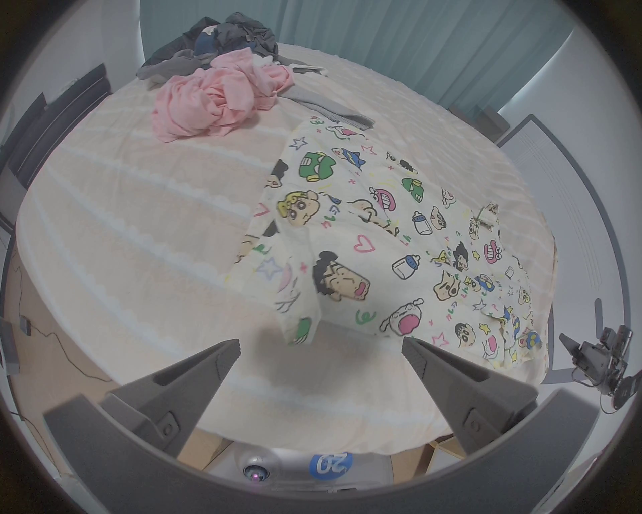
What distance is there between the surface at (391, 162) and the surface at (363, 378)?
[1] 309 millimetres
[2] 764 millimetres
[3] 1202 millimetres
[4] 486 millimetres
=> 1
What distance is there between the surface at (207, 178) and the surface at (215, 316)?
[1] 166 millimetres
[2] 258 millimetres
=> 1
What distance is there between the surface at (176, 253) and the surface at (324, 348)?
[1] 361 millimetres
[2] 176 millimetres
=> 2
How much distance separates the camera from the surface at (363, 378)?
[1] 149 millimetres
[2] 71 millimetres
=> 1
